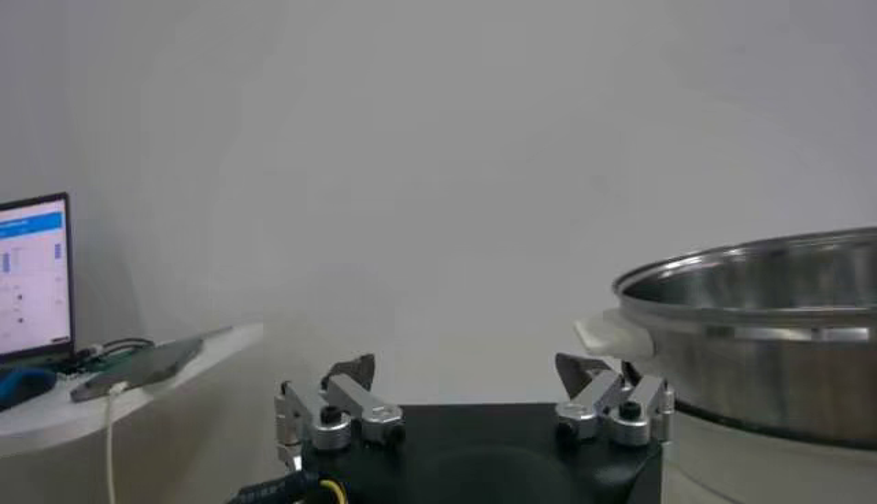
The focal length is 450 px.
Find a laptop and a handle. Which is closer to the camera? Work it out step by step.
Laptop: pixel (37, 336), depth: about 64.8 cm
Handle: pixel (613, 336), depth: about 33.2 cm
Comparison: 33.2 < 64.8
Closer to the camera: handle
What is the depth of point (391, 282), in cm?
70.6
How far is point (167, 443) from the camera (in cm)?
77.0
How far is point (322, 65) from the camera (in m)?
0.691
